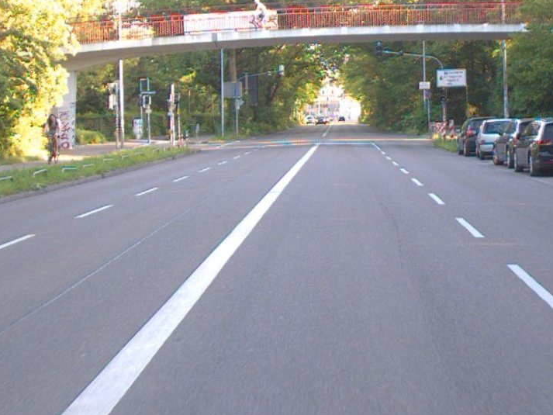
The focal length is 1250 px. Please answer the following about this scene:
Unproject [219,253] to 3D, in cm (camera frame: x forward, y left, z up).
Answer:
(1407, 63, -48)

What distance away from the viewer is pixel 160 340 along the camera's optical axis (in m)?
8.79

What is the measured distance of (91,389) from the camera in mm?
7179

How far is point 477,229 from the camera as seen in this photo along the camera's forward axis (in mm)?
17151

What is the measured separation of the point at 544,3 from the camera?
53216mm

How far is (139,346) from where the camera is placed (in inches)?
336

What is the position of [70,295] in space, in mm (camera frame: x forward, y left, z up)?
(11212, 1804, -723)

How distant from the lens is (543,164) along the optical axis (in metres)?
32.5

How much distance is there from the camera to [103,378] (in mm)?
7502

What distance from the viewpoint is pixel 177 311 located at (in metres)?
9.96

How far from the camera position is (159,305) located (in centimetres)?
1035
